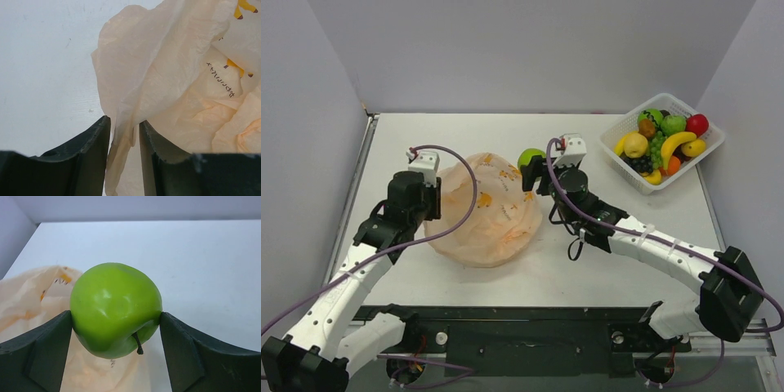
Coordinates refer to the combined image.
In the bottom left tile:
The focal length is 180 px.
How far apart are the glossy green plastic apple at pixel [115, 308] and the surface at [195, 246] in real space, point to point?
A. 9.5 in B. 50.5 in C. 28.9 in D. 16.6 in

D. 16.6 in

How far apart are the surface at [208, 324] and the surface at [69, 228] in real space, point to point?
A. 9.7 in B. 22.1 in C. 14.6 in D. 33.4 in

B. 22.1 in

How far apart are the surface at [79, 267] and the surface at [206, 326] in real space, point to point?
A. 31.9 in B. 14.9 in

B. 14.9 in

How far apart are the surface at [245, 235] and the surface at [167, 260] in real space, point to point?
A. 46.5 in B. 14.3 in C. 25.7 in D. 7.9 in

D. 7.9 in

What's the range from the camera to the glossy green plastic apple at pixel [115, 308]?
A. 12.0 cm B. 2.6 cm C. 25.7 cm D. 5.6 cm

A. 12.0 cm

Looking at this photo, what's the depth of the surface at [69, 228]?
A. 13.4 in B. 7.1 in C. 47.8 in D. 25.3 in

D. 25.3 in

